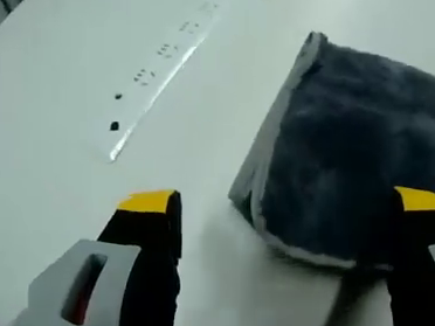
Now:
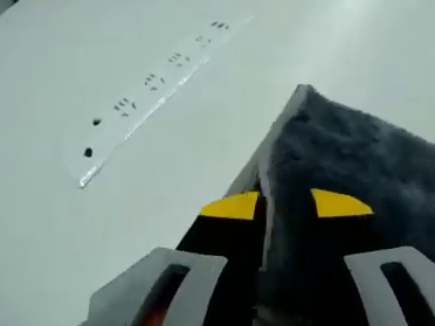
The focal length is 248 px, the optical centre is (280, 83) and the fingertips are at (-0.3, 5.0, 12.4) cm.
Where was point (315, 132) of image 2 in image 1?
[328, 76]
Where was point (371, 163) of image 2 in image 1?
[385, 100]
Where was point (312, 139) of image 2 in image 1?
[327, 83]
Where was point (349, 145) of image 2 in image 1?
[361, 85]
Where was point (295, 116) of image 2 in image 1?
[309, 62]
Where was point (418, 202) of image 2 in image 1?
[434, 134]
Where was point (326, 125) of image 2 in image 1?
[338, 69]
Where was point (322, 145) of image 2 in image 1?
[336, 87]
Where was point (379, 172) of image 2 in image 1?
[394, 108]
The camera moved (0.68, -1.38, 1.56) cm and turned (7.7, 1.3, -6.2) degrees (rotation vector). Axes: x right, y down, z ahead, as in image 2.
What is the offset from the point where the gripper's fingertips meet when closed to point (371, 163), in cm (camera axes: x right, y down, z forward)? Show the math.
Same point in image 1: (385, 100)
Lens distortion: too large to triangulate
Depth ≈ 18.3 cm
Right of the camera ≈ 7.3 cm
Down from the camera ≈ 6.4 cm
Offset = (right, down, depth) - fingertips = (7.3, 6.4, 18.3) - (-0.3, 5.0, 12.4) = (7.6, 1.4, 5.9) cm
Between the fingers? no
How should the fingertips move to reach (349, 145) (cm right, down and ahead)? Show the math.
Same point in image 1: (361, 85)
Lens distortion: too large to triangulate
Depth ≈ 19.3 cm
Right of the camera ≈ 5.6 cm
Down from the camera ≈ 5.1 cm
Offset = (right, down, depth) - fingertips = (5.6, 5.1, 19.3) - (-0.3, 5.0, 12.4) = (5.9, 0.1, 6.9) cm
Between the fingers? no
